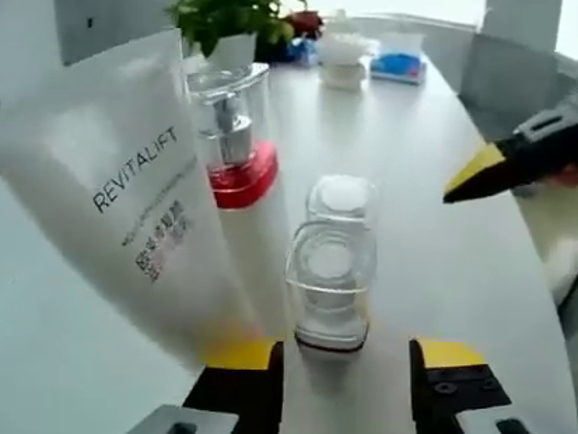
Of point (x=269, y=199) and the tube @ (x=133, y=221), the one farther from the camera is point (x=269, y=199).
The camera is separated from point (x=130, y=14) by 191 centimeters.
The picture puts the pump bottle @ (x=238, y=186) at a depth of 12 centimeters.
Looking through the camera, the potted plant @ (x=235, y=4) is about 63 centimeters away.
